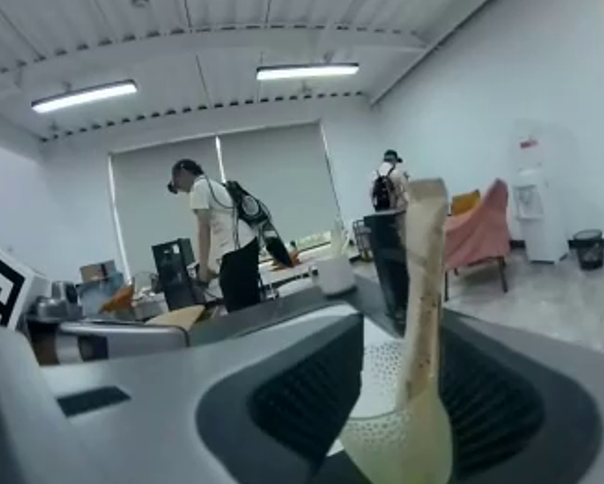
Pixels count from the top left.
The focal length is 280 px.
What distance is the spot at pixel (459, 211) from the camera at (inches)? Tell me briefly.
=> The spot at pixel (459, 211) appears at a camera distance of 118.6 in.
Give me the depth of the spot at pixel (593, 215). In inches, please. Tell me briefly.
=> From where the picture was taken, the spot at pixel (593, 215) is about 61.6 in away.
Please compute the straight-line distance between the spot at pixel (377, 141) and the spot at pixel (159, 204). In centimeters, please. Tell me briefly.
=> From the spot at pixel (377, 141) to the spot at pixel (159, 204) it is 373.6 cm.
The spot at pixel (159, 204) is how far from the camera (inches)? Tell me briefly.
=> The z-distance from the camera to the spot at pixel (159, 204) is 175.0 in.
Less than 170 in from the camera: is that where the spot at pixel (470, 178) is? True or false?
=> true
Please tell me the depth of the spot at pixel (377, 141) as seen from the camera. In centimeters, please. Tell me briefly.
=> Relative to the camera, the spot at pixel (377, 141) sits at a depth of 461.3 cm.
